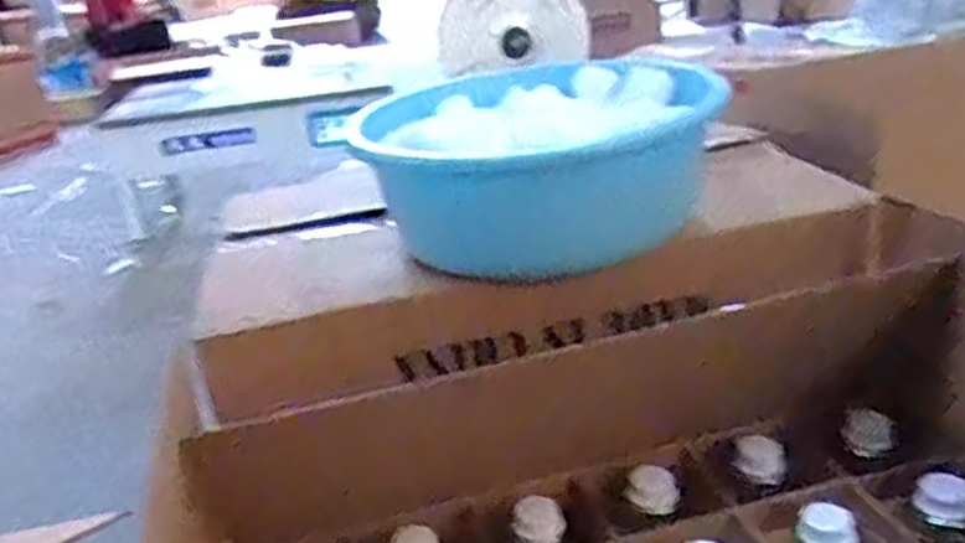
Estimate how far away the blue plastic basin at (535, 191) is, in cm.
90.7
